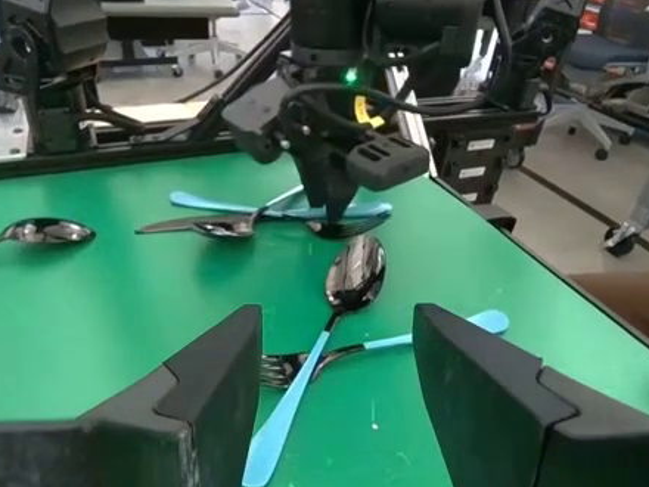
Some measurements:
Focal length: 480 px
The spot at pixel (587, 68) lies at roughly 283 centimetres from the camera.
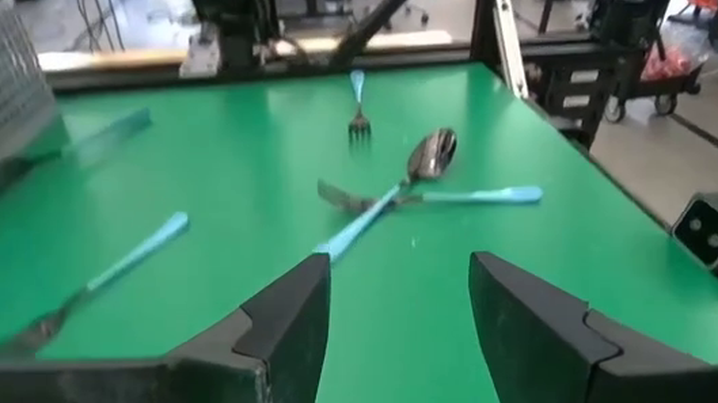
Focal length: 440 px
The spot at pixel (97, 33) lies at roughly 329 centimetres from the camera.
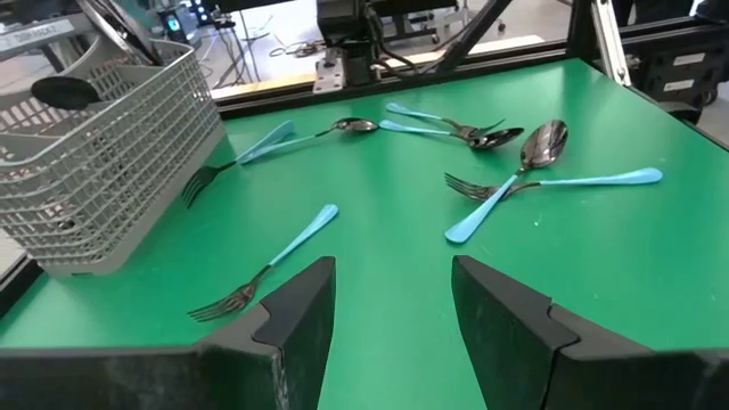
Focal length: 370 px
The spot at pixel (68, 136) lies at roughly 32 centimetres from the camera.
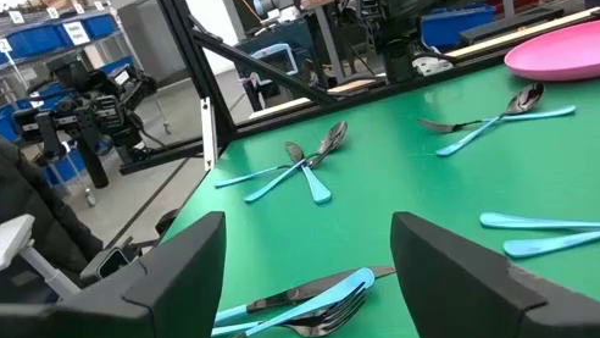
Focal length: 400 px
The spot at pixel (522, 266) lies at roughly 30 centimetres from the camera.
